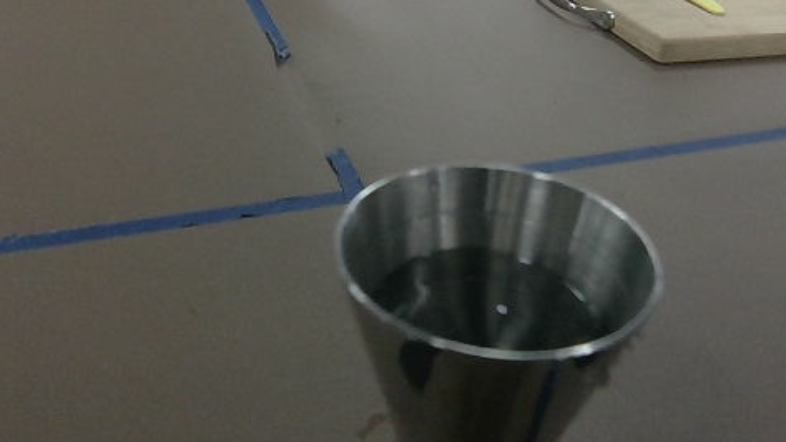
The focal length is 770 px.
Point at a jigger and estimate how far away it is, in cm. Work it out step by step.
Pixel: (501, 283)
Edge pixels: (377, 380), (662, 278)
Size in pixels = sqrt((662 - 377)^2 + (380 - 278)^2) = 303 px
Real size: about 5.5 cm
Distance from the camera = focal length * real size / size in pixels = 770 * 5.5 / 303 = 14.0 cm
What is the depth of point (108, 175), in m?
0.341
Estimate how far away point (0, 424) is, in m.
0.221
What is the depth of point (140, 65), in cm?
44.3
